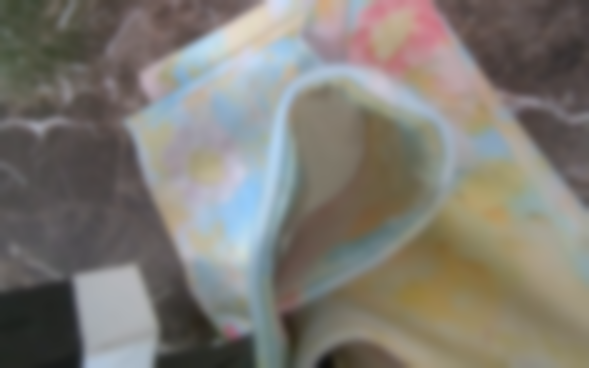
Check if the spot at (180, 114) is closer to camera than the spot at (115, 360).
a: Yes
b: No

b: No

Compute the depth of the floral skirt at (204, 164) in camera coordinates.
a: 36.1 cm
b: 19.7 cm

b: 19.7 cm

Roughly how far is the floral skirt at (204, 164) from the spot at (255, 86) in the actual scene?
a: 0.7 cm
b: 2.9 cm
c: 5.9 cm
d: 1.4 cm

c: 5.9 cm

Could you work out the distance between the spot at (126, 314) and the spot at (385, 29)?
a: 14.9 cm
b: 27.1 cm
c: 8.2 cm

a: 14.9 cm

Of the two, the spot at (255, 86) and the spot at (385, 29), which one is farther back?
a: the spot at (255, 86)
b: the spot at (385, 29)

a: the spot at (255, 86)

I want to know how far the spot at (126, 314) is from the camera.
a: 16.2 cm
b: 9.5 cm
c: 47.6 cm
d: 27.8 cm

b: 9.5 cm

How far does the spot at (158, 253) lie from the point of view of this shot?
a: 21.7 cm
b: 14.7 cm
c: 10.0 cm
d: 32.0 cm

a: 21.7 cm

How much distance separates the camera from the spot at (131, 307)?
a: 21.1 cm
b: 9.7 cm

b: 9.7 cm

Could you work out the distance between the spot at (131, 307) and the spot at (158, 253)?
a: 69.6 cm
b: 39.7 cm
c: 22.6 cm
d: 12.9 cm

d: 12.9 cm

